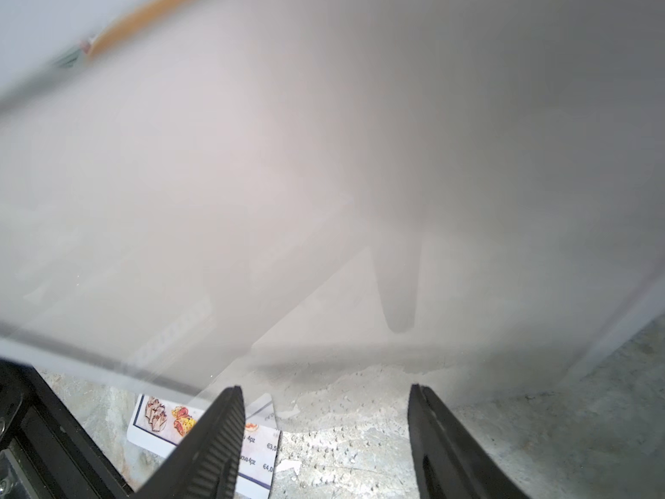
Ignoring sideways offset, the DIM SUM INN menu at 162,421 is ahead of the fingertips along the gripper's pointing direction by 8.4 cm.
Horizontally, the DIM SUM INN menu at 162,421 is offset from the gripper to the left.
